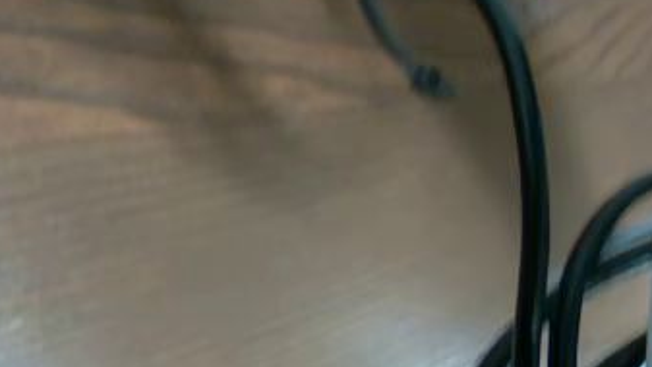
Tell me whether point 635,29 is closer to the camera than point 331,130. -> nope
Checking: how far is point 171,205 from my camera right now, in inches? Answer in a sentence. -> From the lens, point 171,205 is about 8.5 inches away.
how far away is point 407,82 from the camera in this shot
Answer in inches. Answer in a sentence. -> Point 407,82 is at a depth of 12.0 inches.
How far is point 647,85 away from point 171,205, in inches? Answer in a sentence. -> The segment joining point 647,85 and point 171,205 has a length of 18.1 inches.
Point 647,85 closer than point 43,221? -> nope
